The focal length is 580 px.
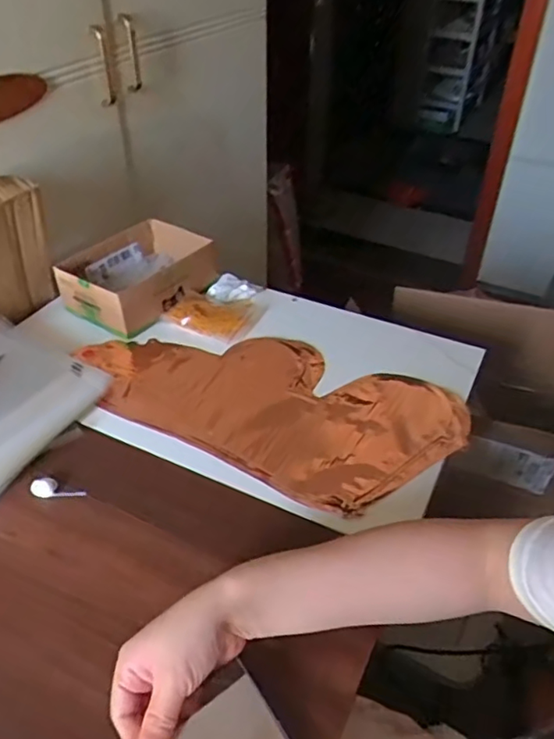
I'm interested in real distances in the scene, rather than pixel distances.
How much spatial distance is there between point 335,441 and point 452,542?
0.21 m

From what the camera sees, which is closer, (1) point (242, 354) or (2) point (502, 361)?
(1) point (242, 354)

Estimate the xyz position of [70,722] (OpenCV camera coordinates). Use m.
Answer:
(-0.149, 0.255, 0.421)

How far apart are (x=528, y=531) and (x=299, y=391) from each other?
348 millimetres

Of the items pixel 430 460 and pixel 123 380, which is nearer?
pixel 430 460

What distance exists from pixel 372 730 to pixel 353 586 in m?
0.22

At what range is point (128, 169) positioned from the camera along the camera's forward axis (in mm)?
995

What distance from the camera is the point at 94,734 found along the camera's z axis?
41.0 centimetres

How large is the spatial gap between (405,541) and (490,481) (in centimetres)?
45.6

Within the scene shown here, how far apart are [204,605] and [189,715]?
7.4cm

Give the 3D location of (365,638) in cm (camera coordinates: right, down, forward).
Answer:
(6.9, 20.9, 45.3)

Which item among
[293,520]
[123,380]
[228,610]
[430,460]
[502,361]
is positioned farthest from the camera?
[502,361]

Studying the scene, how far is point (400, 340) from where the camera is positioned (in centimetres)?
82.2

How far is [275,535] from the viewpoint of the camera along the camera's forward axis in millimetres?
548

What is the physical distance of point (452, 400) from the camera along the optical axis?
69.3 centimetres

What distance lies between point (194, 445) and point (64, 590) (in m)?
0.19

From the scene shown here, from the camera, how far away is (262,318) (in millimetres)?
825

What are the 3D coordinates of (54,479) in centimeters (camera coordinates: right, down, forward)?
(-22.3, 11.0, 58.2)

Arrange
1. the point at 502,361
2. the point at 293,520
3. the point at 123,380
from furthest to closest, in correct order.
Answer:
1. the point at 502,361
2. the point at 123,380
3. the point at 293,520

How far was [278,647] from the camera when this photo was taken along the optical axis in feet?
1.44

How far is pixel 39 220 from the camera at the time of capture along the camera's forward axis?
0.76 meters

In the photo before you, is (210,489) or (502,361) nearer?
(210,489)

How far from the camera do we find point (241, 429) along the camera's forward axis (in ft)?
2.20
